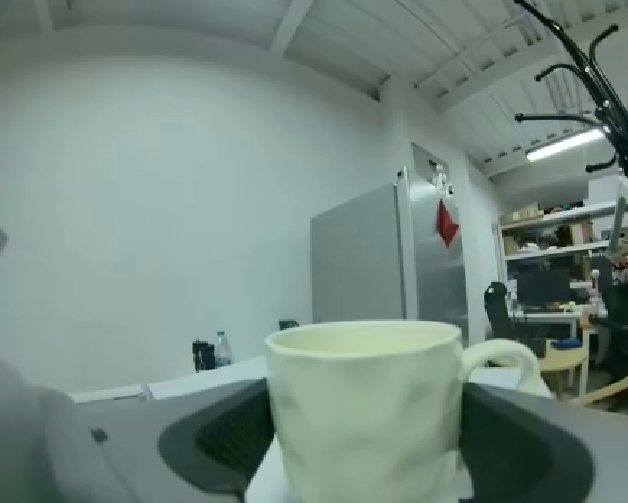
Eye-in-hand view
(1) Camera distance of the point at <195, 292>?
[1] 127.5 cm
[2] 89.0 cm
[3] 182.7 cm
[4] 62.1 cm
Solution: [2]
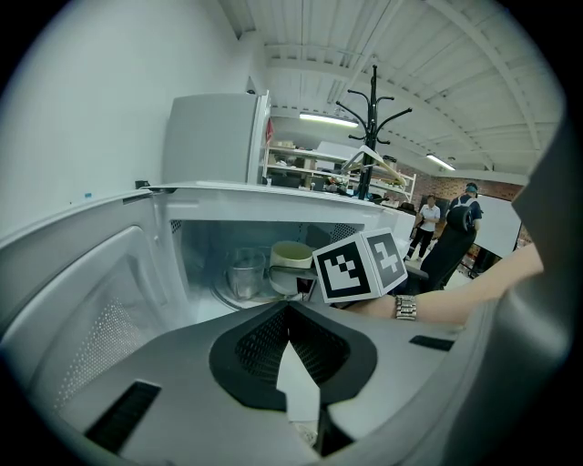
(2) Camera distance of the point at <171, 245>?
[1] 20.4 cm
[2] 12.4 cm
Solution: [2]
